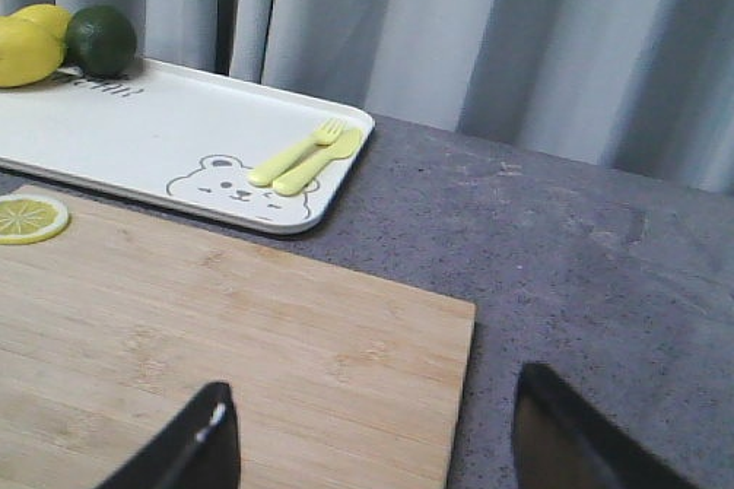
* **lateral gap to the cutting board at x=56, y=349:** left by 6.5 in
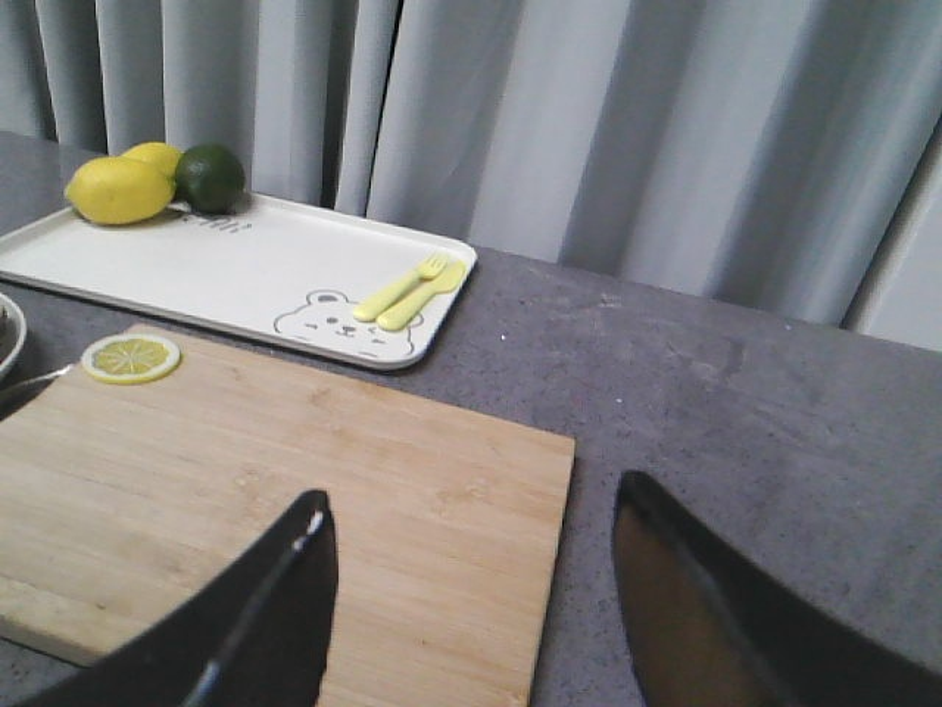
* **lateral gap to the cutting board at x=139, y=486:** left by 7.1 in
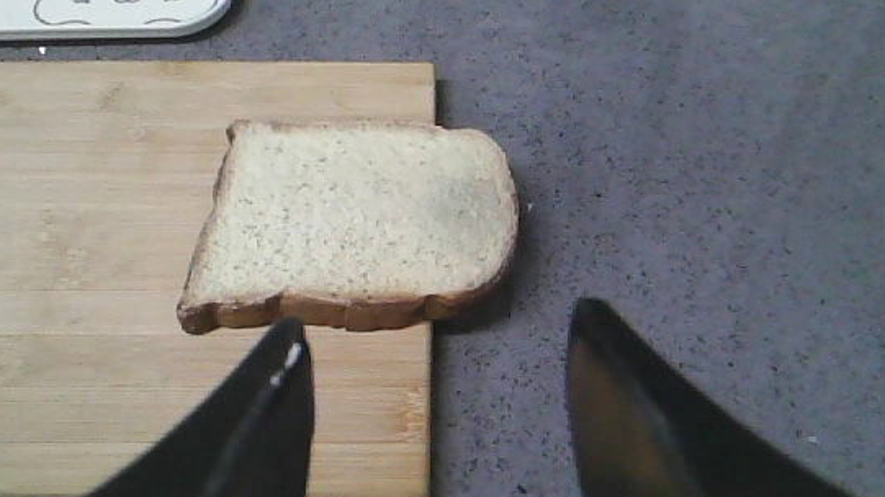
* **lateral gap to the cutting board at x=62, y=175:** left by 7.2 in
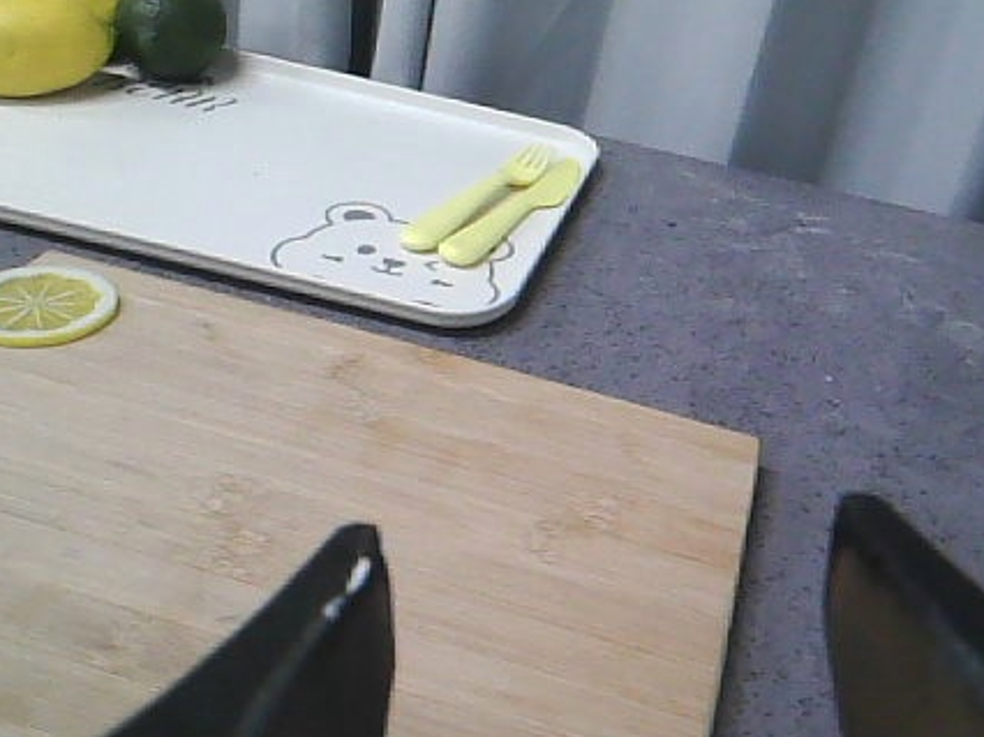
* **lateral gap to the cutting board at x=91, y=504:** left by 6.7 in
